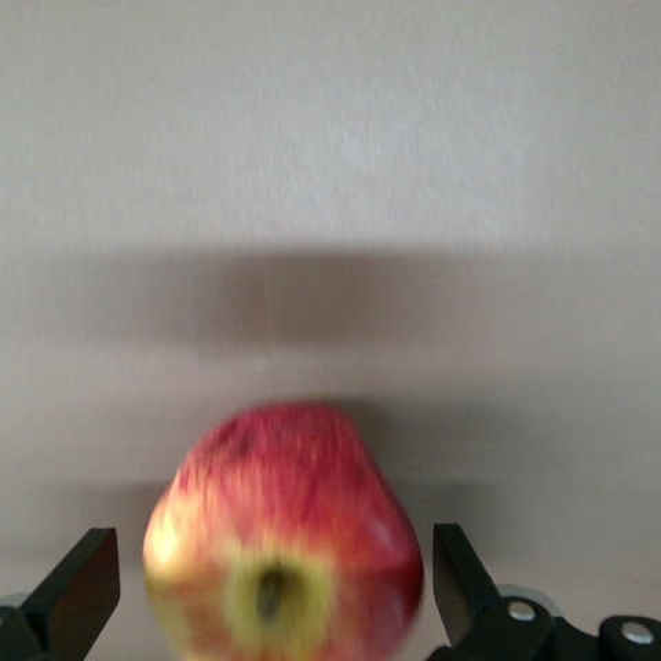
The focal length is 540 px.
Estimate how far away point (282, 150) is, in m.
0.155
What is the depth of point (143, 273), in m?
0.164
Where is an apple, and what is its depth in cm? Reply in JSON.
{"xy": [282, 557], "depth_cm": 12.1}
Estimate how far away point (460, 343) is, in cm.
16.4
